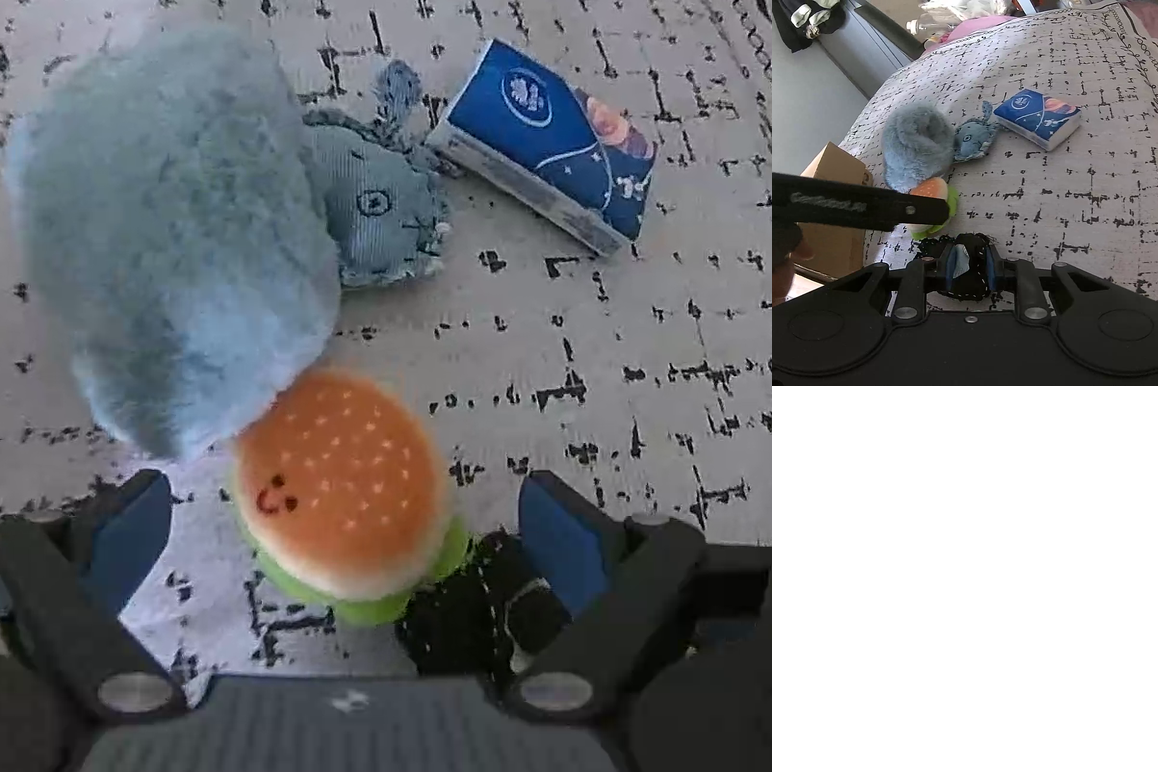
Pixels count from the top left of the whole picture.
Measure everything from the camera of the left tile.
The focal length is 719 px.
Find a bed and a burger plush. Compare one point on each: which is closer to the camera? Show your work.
Bed: at (545, 344), depth ≈ 21.4 cm
Burger plush: at (344, 482), depth ≈ 14.1 cm
Compare the depths: 14.1 < 21.4
Closer to the camera: burger plush
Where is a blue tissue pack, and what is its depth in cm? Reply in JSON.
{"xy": [556, 144], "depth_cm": 21.3}
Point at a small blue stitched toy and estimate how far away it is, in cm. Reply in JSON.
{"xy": [384, 207], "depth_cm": 20.2}
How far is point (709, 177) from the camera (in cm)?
26.1
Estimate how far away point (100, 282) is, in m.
0.136
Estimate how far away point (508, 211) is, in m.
0.231
